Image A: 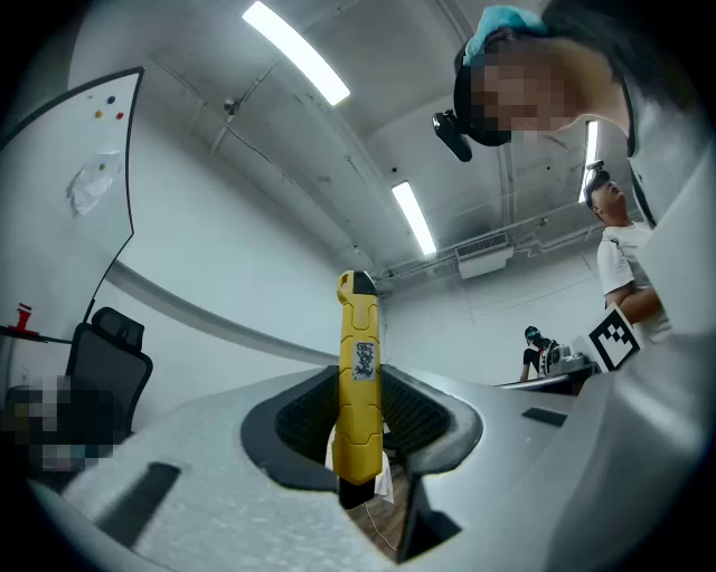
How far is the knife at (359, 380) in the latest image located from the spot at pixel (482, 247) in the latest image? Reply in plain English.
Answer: Approximately 2.91 m.
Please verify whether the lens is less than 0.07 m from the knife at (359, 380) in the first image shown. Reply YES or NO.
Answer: NO
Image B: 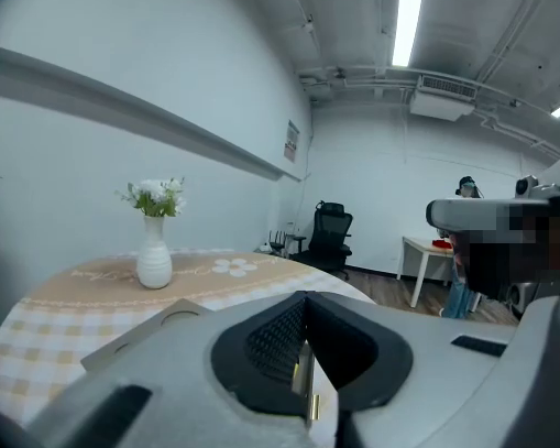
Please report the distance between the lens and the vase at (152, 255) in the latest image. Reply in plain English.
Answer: Estimated at 0.39 m.
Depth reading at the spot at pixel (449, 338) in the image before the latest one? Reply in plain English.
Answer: The depth is 2.62 m.
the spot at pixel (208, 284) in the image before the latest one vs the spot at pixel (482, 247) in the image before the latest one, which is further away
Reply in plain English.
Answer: The spot at pixel (482, 247) in the image before the latest one is further.
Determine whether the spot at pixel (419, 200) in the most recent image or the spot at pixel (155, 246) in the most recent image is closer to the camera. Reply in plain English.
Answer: The spot at pixel (155, 246) in the most recent image is the nearer one.
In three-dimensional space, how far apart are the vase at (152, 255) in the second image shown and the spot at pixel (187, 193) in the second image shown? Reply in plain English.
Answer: approx 0.93 m
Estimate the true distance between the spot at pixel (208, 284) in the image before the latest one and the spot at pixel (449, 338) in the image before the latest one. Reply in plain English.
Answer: I'd say 3.34 m.
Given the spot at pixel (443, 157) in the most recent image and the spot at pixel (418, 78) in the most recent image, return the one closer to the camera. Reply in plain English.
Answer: I'd say the spot at pixel (418, 78) in the most recent image.
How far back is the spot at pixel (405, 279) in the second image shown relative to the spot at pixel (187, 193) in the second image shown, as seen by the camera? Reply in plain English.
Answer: About 1.03 m.
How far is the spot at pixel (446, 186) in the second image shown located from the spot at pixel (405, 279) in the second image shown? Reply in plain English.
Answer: It's about 1.67 m.
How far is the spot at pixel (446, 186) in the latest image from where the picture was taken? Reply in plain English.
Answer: Around 1.83 m.
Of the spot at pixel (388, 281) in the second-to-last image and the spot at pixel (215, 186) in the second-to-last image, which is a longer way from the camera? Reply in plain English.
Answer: The spot at pixel (388, 281) in the second-to-last image is further.
